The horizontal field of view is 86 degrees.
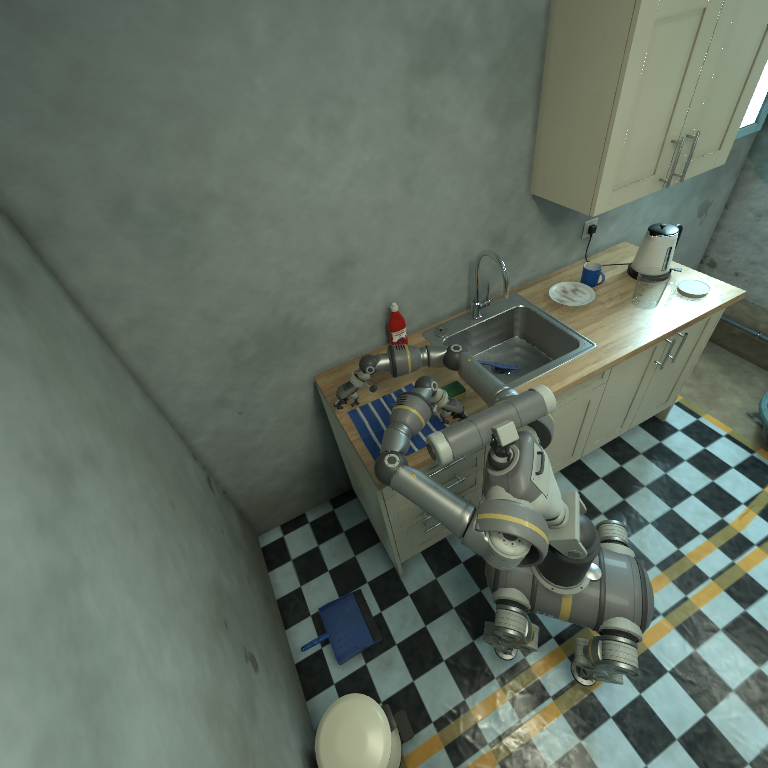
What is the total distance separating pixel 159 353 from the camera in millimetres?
1394

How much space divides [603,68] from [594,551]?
1.449 m

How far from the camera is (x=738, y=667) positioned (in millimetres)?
1594

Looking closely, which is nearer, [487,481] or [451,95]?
[487,481]

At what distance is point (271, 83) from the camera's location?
1.097 meters

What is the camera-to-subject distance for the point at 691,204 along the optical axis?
2270mm

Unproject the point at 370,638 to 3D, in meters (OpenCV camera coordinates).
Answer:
(-0.060, 1.136, 1.831)

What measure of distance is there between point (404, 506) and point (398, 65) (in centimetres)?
146.8

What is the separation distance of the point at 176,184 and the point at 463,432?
102.6cm

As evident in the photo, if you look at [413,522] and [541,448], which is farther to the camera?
[413,522]

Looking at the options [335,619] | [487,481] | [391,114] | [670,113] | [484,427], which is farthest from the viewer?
[335,619]

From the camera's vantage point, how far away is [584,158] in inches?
55.85

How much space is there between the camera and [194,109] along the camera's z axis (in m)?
1.056

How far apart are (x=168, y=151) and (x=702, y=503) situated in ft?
8.754

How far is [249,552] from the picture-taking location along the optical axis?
1.907 m

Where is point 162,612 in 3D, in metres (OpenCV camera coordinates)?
(-0.481, 0.497, 0.892)

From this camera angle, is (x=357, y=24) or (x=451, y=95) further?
(x=451, y=95)

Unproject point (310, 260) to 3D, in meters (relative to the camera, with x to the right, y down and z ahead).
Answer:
(-0.259, -0.435, 1.444)

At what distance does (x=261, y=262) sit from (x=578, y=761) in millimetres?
2080

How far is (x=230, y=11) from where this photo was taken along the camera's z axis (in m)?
0.980

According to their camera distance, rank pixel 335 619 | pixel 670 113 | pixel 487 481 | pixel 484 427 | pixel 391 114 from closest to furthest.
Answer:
1. pixel 484 427
2. pixel 487 481
3. pixel 391 114
4. pixel 670 113
5. pixel 335 619

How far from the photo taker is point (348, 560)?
209.6cm

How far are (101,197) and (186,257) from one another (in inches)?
9.74
